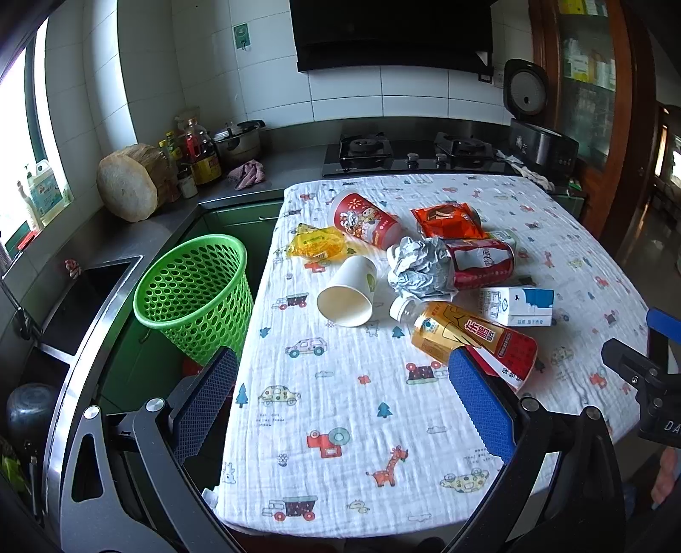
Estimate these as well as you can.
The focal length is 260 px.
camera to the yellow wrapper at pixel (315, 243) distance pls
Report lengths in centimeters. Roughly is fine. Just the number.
43

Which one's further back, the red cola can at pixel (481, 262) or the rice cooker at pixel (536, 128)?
rice cooker

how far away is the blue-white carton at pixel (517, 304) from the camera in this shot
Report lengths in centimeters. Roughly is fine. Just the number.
23

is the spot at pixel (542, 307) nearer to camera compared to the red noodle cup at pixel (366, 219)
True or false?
True

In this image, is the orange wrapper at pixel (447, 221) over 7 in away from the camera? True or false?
True

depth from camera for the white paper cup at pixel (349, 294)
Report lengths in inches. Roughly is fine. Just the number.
13

